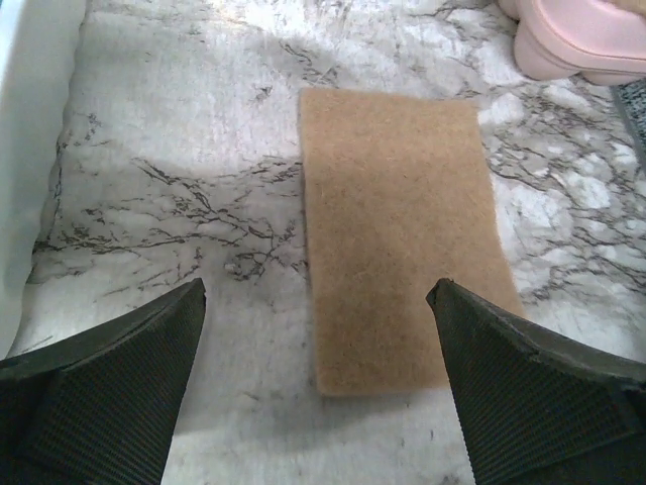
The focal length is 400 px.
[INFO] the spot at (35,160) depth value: 0.141 m.
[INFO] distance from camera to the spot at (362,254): 0.180 m.
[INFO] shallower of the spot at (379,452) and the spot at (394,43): The spot at (379,452).
